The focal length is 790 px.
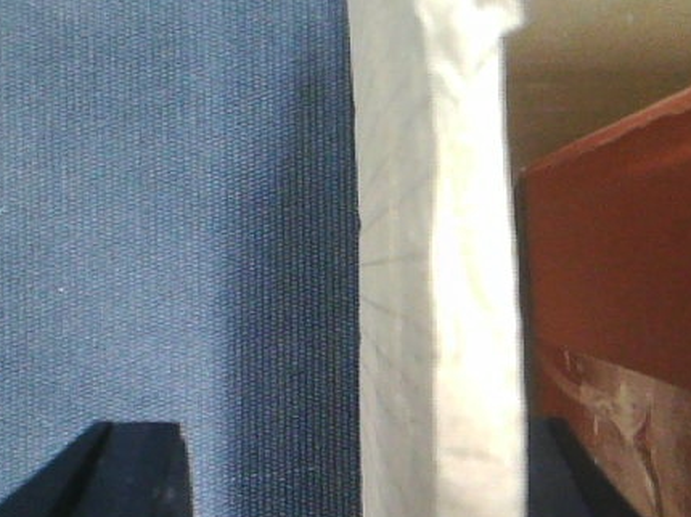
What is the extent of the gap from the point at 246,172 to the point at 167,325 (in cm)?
5.9

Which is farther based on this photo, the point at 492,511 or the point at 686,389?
the point at 686,389

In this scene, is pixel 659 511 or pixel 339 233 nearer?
pixel 659 511

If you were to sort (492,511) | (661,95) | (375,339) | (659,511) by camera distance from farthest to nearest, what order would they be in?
1. (661,95)
2. (659,511)
3. (375,339)
4. (492,511)

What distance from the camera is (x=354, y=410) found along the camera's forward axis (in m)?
0.269

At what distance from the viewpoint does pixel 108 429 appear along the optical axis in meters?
0.106

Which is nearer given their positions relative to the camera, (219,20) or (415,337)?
(415,337)

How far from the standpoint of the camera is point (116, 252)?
0.886 ft

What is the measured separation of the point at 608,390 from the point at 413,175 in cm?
13.0

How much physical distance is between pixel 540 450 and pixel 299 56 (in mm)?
200

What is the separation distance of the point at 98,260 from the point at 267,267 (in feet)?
0.190

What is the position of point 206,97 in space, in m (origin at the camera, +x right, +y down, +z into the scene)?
(-0.048, -0.056, 0.272)

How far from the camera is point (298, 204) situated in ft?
0.891

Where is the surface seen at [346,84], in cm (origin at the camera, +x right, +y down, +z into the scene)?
(0.0, -6.0, 27.2)

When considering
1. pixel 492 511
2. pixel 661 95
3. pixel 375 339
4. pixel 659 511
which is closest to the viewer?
pixel 492 511

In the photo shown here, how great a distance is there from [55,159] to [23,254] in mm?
34

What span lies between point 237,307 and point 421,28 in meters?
0.206

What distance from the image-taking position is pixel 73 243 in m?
0.270

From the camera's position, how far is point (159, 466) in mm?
100

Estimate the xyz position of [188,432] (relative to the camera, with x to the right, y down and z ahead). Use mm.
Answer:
(-53, 59, 270)

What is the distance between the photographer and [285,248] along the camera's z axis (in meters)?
0.271

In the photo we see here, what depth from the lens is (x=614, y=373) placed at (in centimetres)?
18.9

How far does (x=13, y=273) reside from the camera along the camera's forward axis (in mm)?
269
